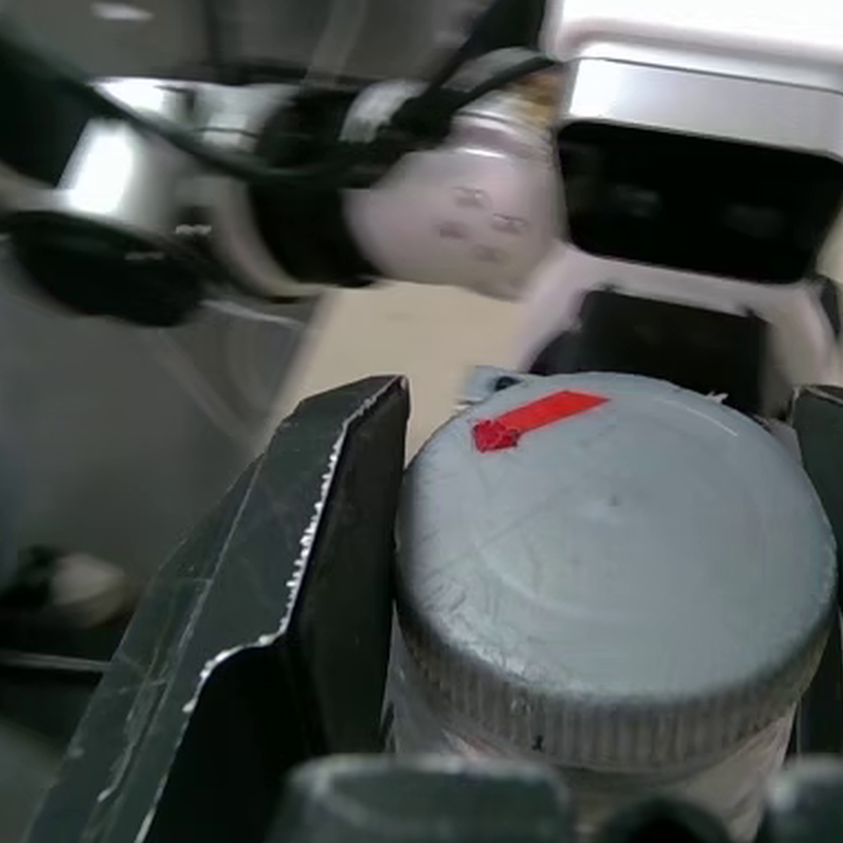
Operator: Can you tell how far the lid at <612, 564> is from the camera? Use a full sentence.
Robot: The z-distance from the camera to the lid at <612, 564> is 8.2 centimetres.
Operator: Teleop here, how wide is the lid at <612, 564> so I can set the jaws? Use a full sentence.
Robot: The lid at <612, 564> is approximately 4.2 centimetres in width.
